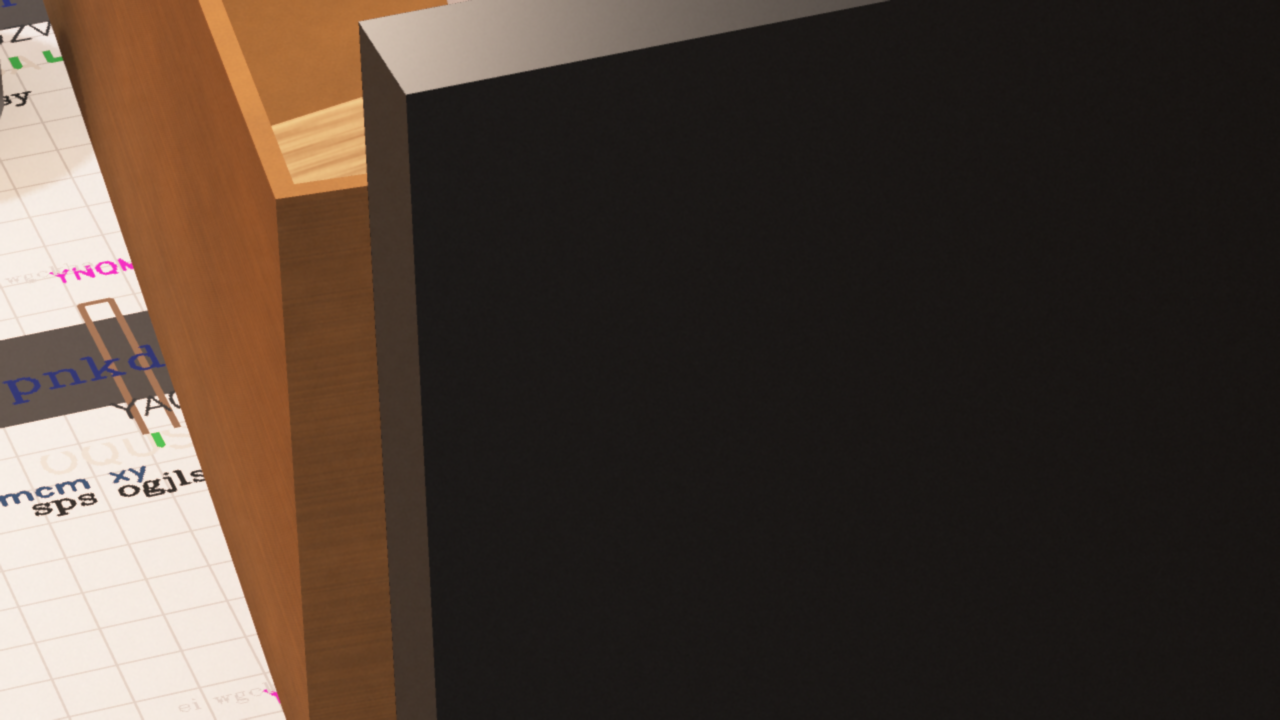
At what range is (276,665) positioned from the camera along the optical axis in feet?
4.475

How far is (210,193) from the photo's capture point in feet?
4.431

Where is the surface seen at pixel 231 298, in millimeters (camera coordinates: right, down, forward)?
(-99, -15, 1342)

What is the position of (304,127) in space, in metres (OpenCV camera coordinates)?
(-0.093, -0.065, 1.543)

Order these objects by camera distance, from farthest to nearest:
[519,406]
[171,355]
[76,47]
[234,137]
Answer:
[76,47] → [171,355] → [234,137] → [519,406]

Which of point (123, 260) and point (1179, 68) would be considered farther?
point (123, 260)

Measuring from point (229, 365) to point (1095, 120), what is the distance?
0.651 metres

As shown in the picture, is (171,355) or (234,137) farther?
(171,355)

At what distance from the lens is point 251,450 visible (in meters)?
1.348

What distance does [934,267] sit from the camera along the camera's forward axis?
2.424ft

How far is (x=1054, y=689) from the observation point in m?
0.784

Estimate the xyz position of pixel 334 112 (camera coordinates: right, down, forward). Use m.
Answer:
(-0.085, -0.069, 1.549)

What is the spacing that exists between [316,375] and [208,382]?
0.148m

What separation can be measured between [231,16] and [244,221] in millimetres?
363

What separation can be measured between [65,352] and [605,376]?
0.789 metres

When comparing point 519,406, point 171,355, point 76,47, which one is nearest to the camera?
point 519,406

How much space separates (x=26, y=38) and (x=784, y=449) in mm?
932

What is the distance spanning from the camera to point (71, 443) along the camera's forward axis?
4.812ft

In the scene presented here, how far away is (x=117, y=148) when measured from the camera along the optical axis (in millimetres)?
1533

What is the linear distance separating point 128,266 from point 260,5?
0.474 ft

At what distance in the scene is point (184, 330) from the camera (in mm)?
1445

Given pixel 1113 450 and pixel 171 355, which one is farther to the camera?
pixel 171 355

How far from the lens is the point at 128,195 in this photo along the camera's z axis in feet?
5.001
